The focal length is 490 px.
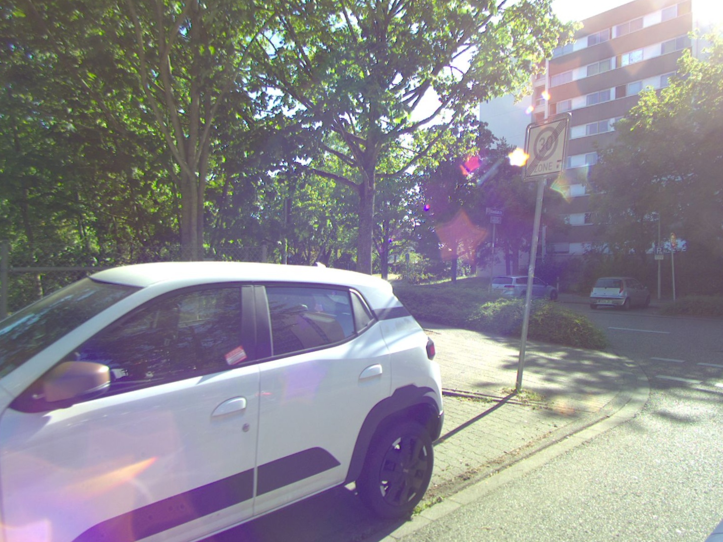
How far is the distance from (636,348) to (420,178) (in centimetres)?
3108

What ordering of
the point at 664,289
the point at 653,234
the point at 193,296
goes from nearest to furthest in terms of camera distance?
the point at 193,296, the point at 664,289, the point at 653,234

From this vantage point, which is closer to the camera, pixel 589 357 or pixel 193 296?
pixel 193 296

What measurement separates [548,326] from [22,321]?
9.99 metres

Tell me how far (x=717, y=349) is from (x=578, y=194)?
44769 millimetres

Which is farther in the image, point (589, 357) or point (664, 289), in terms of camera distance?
point (664, 289)

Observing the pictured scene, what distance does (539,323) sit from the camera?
1074 cm

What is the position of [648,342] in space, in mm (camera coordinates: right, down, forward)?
(6113, 1458, 10667)

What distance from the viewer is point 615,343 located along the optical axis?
10.7 m

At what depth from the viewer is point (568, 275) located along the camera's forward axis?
39.8 metres

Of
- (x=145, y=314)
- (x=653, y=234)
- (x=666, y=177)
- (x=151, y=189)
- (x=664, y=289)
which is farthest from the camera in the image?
(x=653, y=234)

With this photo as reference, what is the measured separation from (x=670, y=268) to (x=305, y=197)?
31936 millimetres

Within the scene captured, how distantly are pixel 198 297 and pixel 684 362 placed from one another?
28.0 ft

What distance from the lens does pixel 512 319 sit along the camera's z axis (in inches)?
438

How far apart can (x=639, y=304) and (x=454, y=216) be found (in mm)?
17620

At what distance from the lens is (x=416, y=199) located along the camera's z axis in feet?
116

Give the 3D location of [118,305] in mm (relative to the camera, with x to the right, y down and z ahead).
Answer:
(-1024, 139, 2039)

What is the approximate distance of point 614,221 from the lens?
31.1m

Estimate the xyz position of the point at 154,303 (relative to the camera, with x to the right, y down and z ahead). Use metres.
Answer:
(-0.93, 0.14, 2.18)

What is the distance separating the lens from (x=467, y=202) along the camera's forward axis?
37710 mm

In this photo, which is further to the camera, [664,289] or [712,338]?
[664,289]

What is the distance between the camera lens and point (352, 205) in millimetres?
37682

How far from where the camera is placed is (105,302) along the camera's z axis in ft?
7.12
